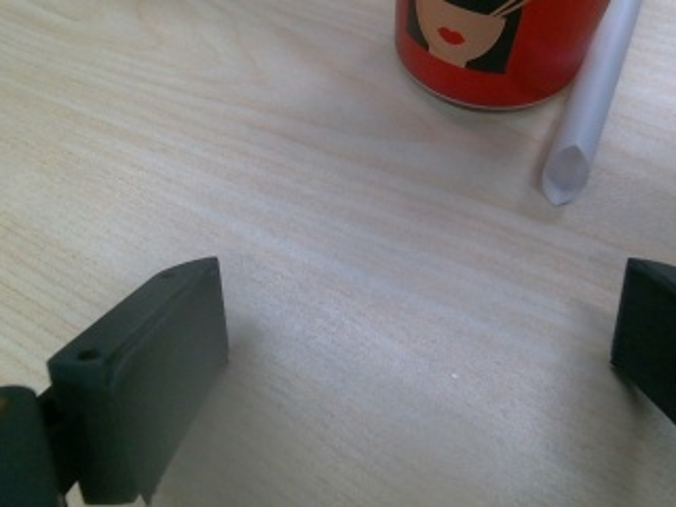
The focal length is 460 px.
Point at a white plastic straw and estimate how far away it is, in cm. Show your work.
Pixel: (588, 100)
Edges: (571, 94), (609, 106)
Size in the image = √((609 - 571)² + (106 - 94)²) = 40 px
Real size ≈ 1.0 cm
Distance from the camera = focal length · real size / size in the image = 460 · 1.0 / 40 = 11.5 cm
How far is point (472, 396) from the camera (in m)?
0.099
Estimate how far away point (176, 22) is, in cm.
15.7
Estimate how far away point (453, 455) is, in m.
0.093
